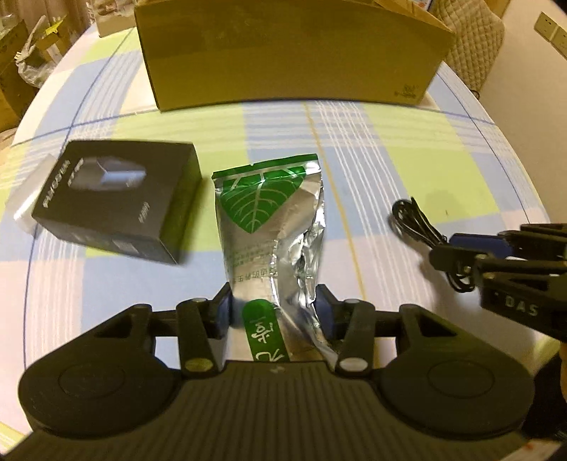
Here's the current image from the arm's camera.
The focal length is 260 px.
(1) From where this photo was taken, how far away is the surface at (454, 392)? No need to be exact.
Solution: Somewhere near 4 centimeters.
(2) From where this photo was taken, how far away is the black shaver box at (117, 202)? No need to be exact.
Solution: Somewhere near 15 centimeters.
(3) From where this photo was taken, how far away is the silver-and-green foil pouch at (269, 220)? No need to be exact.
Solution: Somewhere near 12 centimeters.
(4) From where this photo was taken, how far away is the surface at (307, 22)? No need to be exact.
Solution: Somewhere near 19 centimeters.
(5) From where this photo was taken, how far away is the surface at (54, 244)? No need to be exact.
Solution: Somewhere near 18 centimeters.
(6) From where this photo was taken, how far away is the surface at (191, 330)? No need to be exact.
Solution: Somewhere near 8 centimeters.
